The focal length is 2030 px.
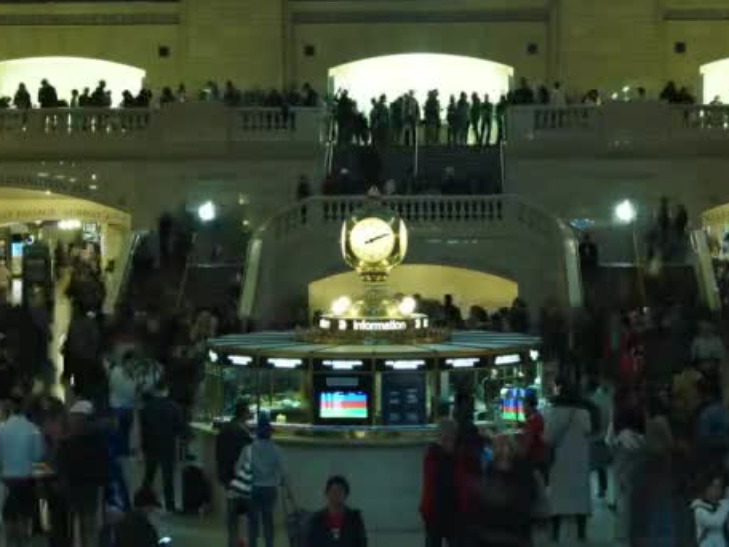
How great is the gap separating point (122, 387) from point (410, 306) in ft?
9.42

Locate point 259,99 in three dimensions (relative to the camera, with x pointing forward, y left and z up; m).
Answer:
(37.75, 1.94, 3.22)

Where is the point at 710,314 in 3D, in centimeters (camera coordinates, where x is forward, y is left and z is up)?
(2719, -463, -54)

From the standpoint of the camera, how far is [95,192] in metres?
36.5

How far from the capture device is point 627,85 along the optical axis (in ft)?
134

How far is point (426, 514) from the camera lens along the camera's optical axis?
14.0 meters

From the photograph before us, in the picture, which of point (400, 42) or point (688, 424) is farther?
point (400, 42)

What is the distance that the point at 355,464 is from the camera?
54.2 ft

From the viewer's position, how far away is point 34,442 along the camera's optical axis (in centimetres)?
1470

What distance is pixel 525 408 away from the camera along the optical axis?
16109 millimetres

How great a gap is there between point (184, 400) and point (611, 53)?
73.5 feet

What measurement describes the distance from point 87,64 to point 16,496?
29.7 metres

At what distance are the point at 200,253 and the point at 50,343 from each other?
6.04 m

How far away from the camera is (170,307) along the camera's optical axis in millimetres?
28672

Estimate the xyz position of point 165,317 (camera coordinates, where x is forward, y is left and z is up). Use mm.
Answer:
(24922, 2439, -539)

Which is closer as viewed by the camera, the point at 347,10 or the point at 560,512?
the point at 560,512

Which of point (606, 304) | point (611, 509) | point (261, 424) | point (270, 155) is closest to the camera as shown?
point (261, 424)

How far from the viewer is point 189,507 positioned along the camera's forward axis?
1709cm

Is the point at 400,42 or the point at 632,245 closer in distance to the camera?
the point at 632,245

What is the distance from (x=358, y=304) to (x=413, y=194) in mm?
15322

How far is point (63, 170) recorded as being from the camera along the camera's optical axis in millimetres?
36625

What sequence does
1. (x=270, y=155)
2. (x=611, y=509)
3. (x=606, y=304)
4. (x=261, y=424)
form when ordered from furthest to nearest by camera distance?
(x=270, y=155)
(x=606, y=304)
(x=611, y=509)
(x=261, y=424)

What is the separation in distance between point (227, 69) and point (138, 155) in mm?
5487
